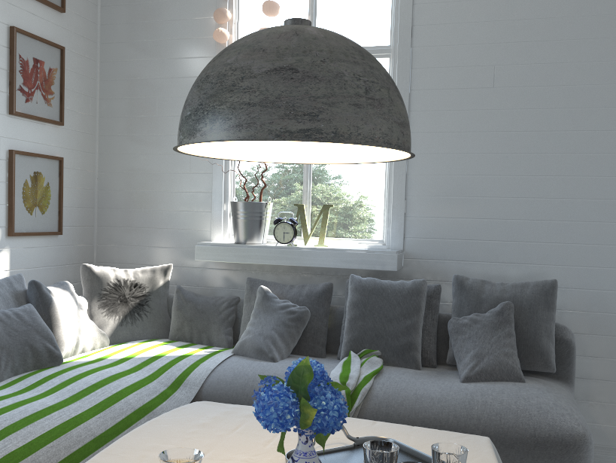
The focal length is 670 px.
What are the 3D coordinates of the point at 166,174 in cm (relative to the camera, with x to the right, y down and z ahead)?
(-112, -45, 525)

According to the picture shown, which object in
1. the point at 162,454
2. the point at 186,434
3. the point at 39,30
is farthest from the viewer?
the point at 39,30

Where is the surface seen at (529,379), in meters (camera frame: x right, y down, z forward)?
(1.29, 0.86, 3.92)

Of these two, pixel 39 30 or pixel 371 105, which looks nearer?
pixel 371 105

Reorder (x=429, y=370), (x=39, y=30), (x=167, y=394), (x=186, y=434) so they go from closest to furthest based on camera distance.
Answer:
(x=186, y=434) → (x=167, y=394) → (x=429, y=370) → (x=39, y=30)

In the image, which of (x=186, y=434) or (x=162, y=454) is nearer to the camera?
(x=162, y=454)

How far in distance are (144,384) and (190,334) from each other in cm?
99

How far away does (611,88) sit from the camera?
4409 millimetres

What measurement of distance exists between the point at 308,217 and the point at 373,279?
3.03 feet

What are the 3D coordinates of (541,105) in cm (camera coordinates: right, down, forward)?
(155, -84, 452)

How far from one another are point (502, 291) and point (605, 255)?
80cm

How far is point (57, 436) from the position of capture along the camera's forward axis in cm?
279

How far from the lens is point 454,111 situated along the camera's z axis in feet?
15.3

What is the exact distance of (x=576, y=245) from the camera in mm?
4470

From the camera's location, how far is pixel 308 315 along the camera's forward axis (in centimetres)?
434

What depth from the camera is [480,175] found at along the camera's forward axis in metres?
4.62

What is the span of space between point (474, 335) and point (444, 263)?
0.83 m

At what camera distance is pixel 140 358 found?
4003 millimetres

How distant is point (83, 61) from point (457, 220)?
3113mm

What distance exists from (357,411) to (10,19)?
337 cm

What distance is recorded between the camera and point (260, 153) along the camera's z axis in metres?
1.95

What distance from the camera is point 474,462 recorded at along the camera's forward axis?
200 centimetres

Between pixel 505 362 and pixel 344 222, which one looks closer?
pixel 505 362
